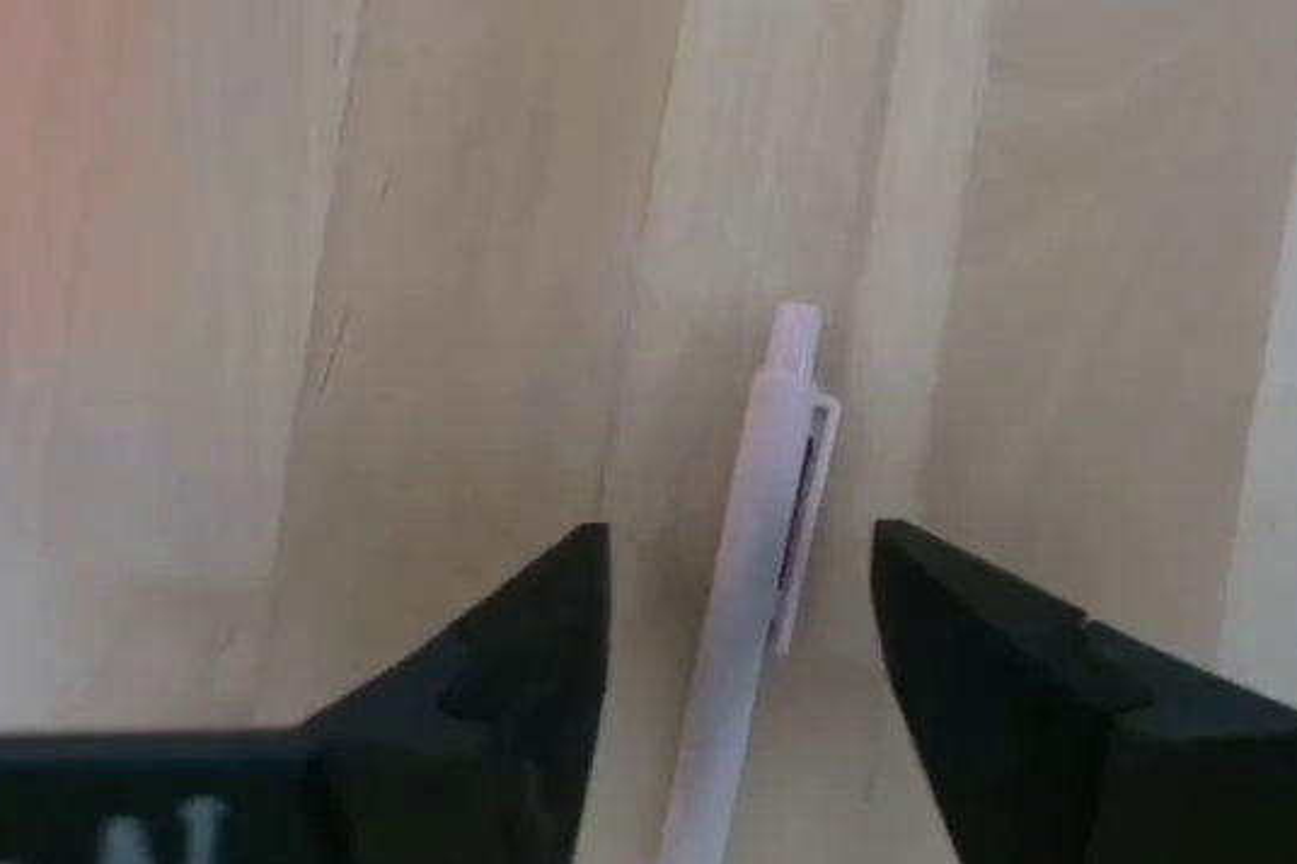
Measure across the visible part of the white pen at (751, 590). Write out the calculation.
True size ≈ 1.3 cm
Opposite edges: (711, 582), (797, 601)
Size in the image = √((797 − 711)² + (601 − 582)²) = 88 px
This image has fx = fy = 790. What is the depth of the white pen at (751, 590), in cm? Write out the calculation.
Distance from the camera = focal length × true size / size in the image = 790 × 1.3 / 88 = 11.7 cm
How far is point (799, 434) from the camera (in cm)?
11.6
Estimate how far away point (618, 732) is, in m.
0.117
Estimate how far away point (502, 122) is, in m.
0.119
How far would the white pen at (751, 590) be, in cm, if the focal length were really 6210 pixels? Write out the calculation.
Distance from the camera = focal length × true size / size in the image = 6210 × 1.3 / 88 = 91.7 cm
